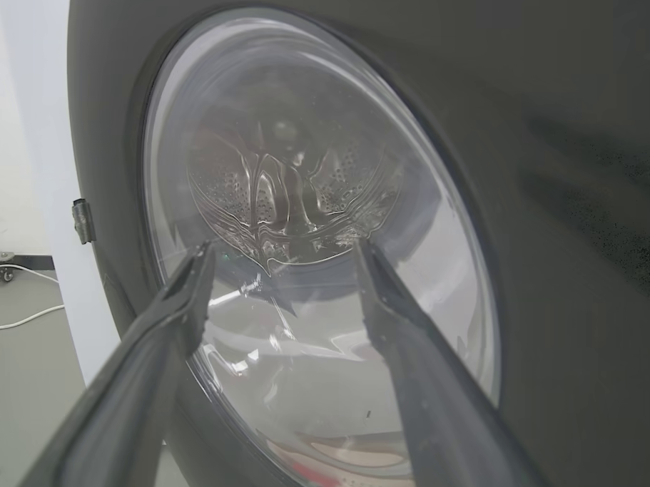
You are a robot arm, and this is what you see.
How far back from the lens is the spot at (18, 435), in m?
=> approximately 0.56 metres
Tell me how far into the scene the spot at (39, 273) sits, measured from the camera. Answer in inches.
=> approximately 39 inches
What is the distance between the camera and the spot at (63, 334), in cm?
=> approximately 79 centimetres
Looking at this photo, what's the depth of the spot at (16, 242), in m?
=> approximately 0.94 metres
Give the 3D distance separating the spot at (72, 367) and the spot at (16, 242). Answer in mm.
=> approximately 507 millimetres
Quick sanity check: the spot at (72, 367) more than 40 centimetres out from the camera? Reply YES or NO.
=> YES
